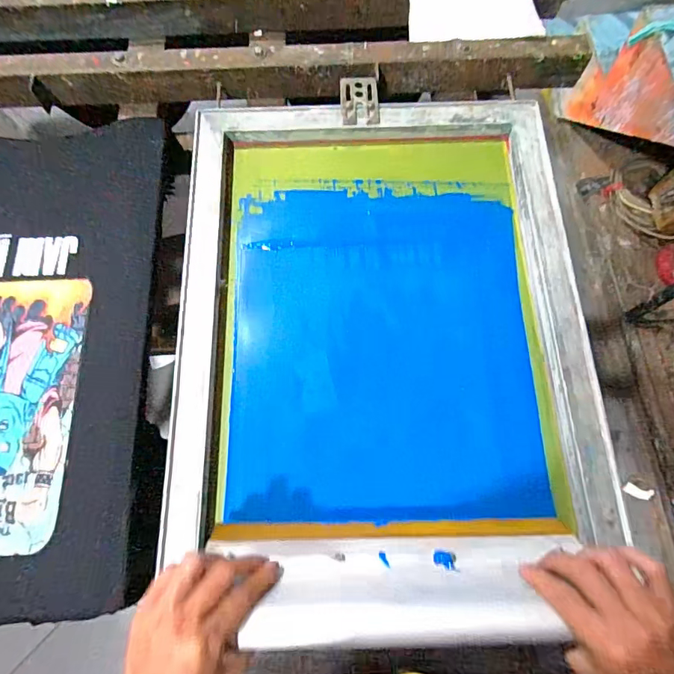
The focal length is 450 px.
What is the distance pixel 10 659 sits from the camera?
1.257 meters

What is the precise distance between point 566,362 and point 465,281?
0.494 feet

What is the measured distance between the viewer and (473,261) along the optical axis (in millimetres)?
572

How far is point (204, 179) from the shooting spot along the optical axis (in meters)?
0.580

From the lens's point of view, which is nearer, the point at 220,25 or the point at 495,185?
the point at 495,185

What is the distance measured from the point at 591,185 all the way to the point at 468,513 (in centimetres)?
155.2

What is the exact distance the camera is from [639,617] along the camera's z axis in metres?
0.316

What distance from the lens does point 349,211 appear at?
23.52 inches

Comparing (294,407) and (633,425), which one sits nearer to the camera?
(294,407)

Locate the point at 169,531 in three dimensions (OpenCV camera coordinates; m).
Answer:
(-0.169, 0.196, 0.450)

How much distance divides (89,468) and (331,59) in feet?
2.030

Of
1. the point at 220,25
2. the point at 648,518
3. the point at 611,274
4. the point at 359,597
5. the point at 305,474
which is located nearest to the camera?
the point at 359,597

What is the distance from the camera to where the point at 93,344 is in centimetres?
54.3

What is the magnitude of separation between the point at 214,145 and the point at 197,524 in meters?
0.470

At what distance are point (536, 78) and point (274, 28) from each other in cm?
41.6

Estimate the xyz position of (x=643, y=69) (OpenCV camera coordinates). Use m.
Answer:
(0.849, -0.742, 1.234)

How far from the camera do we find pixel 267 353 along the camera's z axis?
1.751ft

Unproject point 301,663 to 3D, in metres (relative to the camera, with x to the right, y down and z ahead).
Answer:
(-0.033, 0.302, 0.411)

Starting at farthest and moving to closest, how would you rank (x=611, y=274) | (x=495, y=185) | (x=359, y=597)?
(x=611, y=274), (x=495, y=185), (x=359, y=597)

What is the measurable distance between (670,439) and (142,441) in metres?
1.420

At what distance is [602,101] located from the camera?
56.13 inches

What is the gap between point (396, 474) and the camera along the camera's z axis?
50.6 cm

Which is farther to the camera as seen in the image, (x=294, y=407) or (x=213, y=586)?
(x=294, y=407)
